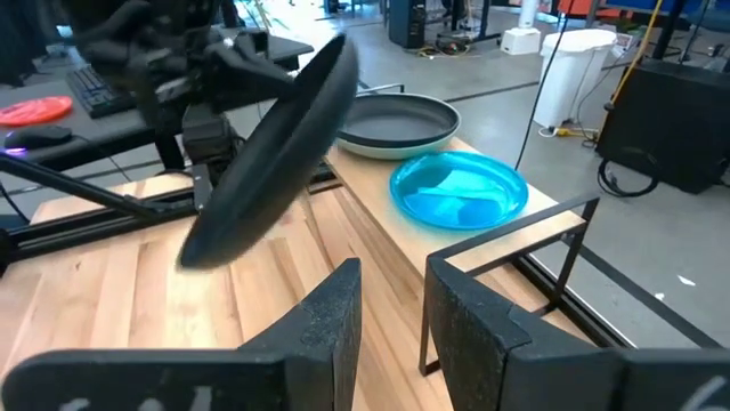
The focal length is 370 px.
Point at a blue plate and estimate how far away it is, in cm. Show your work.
Pixel: (457, 188)
Edges: (390, 190), (527, 190)
Apparent span = 527 - 390 = 137 px
True span ≈ 15.4 cm
Depth = focal length · true span / apparent span = 370 · 15.4 / 137 = 41.6 cm
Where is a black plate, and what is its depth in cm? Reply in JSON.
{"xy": [394, 120], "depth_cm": 55.3}
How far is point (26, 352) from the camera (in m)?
0.462
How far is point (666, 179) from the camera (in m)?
2.101
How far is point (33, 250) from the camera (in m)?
0.604
